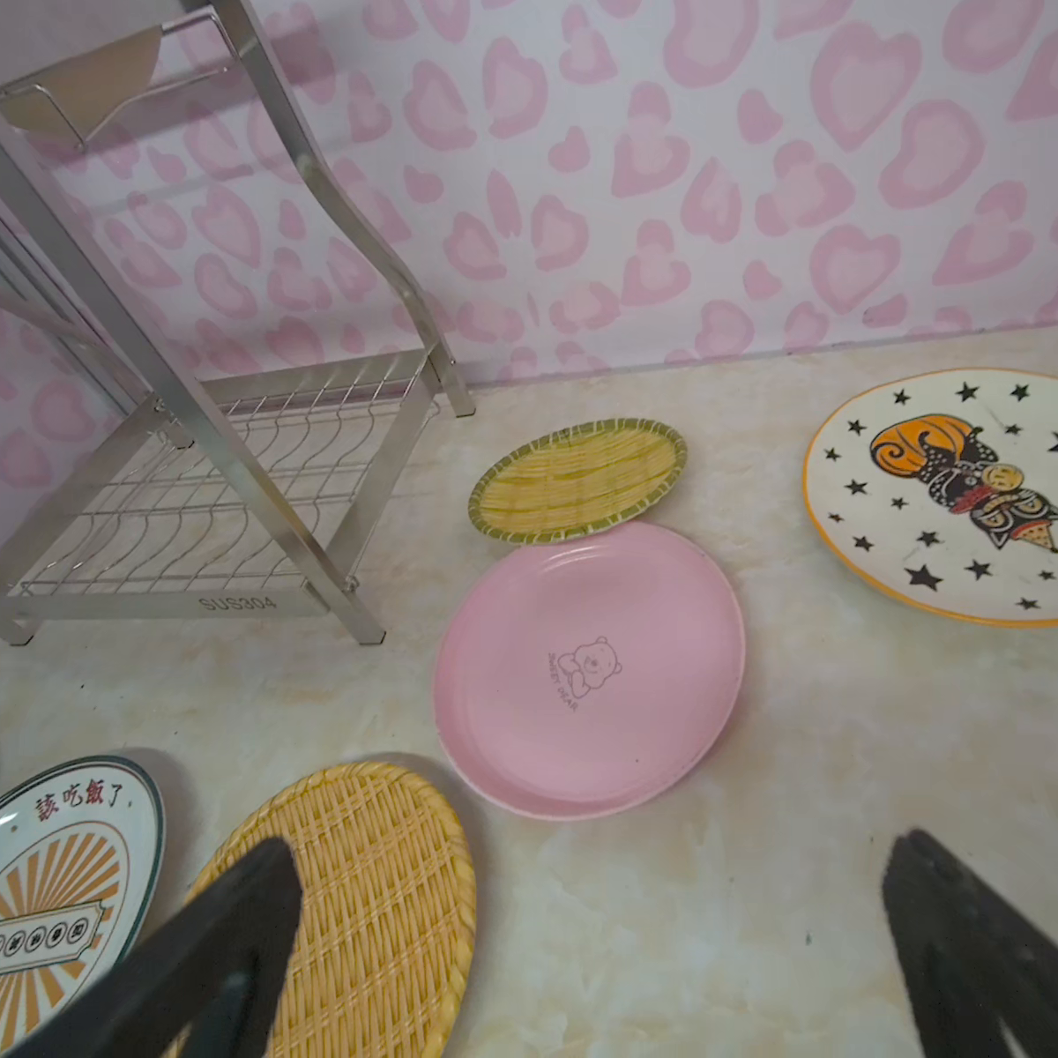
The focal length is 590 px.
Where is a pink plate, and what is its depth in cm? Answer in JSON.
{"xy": [590, 667], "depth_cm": 38.7}
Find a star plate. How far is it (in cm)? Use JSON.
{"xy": [1007, 495], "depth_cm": 39.1}
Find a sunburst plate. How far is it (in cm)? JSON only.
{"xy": [11, 917], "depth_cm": 37.0}
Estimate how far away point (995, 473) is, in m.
0.404
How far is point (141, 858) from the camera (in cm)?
36.4
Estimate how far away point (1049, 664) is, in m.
0.324
